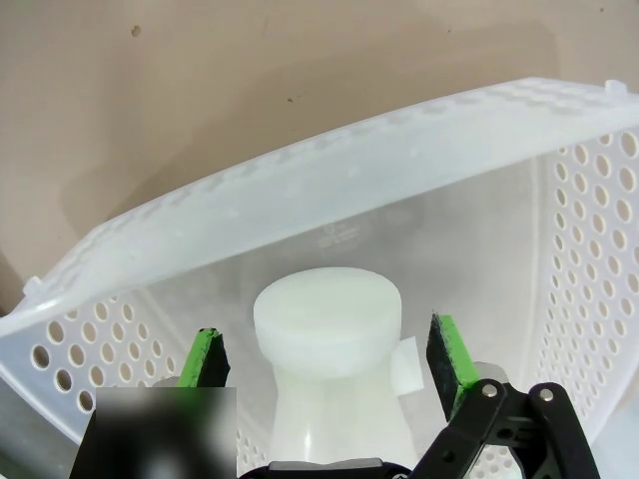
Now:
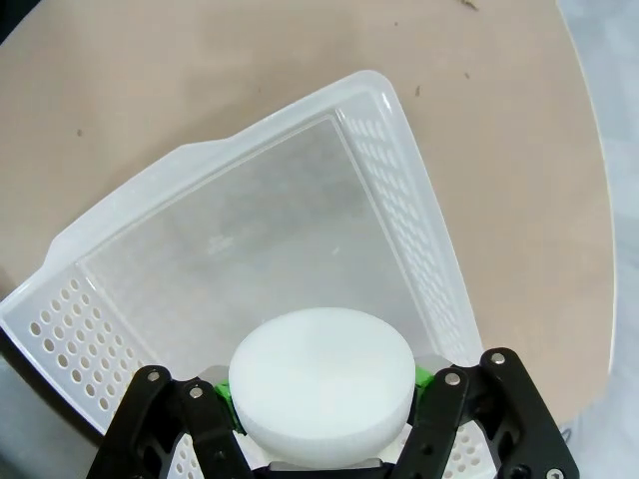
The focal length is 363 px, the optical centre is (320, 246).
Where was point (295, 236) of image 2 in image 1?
[439, 236]
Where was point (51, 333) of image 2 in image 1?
[66, 360]
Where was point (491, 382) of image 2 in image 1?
on the gripper
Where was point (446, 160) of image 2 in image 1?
hidden
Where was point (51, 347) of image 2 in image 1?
[67, 382]
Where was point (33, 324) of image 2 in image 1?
[37, 348]
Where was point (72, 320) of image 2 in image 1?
[96, 332]
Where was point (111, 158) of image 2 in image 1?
[187, 78]
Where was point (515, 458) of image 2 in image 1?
on the gripper
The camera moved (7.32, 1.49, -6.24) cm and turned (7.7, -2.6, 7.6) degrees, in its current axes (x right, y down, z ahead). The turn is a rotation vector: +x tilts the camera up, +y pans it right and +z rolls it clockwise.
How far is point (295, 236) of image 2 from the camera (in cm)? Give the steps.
In image 1: (439, 236)
Lens distortion: small
Corrected for the turn = (439, 236) rotated by (-7.7, 2.6, -7.6) degrees = (459, 268)
Parallax in x = 459 - 295 = 164 px
Pixels from centre = 459 - 320 = 139 px
Depth = (focal length × move right - pixels from centre × move ahead) / parallax = (363 × 7.32 - 139 × (-6.24)) / 164 = (2657.16 - (-867.36)) / 164 = 3524.52 / 164 = 21.5 cm
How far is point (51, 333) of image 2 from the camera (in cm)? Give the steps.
In image 1: (66, 360)
Lens distortion: too large to triangulate
Depth ≈ 15.8 cm
